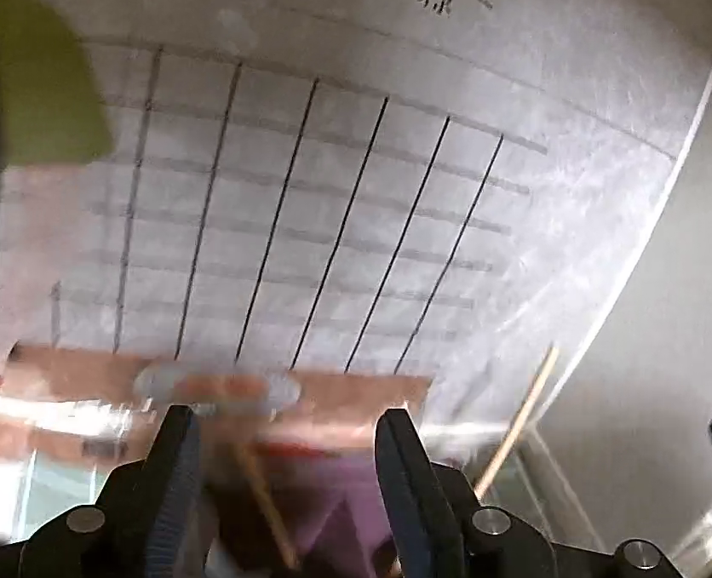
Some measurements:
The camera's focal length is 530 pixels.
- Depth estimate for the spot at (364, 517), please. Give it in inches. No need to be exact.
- Around 12in.
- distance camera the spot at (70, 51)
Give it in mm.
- I'd say 206mm.
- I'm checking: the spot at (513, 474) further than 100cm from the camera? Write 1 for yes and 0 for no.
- 0
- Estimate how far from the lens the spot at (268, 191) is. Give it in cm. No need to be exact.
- It's roughly 28cm from the lens.
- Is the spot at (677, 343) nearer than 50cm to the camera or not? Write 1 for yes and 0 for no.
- 1
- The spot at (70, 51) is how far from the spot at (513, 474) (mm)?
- They're about 486mm apart.
